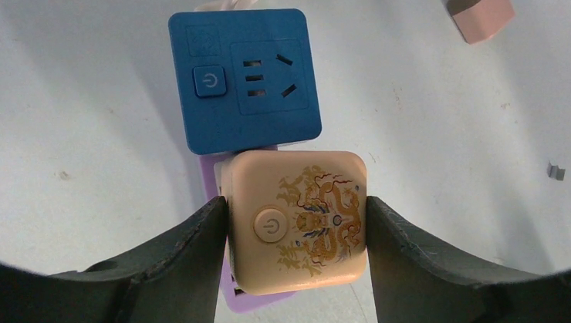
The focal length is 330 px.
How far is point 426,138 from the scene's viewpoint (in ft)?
0.919

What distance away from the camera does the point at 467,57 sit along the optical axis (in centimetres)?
29.3

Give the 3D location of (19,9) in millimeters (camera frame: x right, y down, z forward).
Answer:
(-151, -86, 196)

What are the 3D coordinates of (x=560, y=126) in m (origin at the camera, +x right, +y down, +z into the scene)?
(0.291, -0.037, 0.332)

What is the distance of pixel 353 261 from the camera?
0.437ft

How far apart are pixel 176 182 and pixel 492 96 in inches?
11.40

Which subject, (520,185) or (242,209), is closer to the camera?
(242,209)

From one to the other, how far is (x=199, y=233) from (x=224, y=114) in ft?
0.185

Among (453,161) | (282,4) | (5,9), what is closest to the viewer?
(5,9)

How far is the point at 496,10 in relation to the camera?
0.883 feet

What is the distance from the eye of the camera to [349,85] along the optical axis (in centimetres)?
25.8

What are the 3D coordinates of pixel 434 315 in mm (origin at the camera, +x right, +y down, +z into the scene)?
(32, 33, 69)

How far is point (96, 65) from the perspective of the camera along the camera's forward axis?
0.207 metres

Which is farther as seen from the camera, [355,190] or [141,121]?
[141,121]

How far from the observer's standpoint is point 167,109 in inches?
8.65

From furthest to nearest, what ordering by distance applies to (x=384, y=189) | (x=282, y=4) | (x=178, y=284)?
(x=384, y=189) → (x=282, y=4) → (x=178, y=284)

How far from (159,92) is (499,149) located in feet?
0.990

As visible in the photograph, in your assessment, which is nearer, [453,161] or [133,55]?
[133,55]

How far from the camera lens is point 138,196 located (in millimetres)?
215

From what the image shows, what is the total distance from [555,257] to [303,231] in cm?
35.5

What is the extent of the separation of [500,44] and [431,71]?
88mm

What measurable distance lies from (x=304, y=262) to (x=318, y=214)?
0.019 metres

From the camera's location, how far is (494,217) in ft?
1.003
